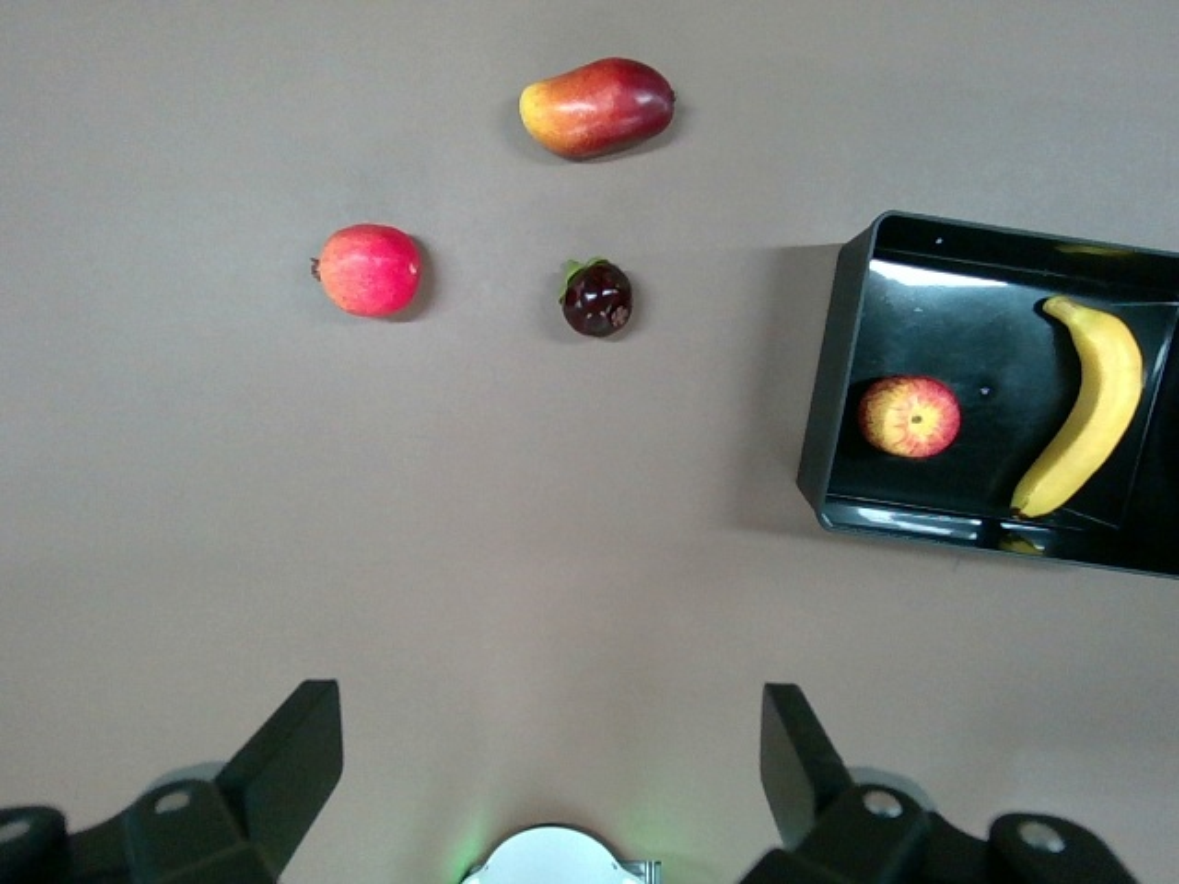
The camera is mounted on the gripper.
Measured side to side, is the apple located at x=910, y=415 larger than 6 cm?
Answer: yes
From this photo, how wide is the pink-red round fruit located at x=365, y=266?
Answer: ~8.2 cm
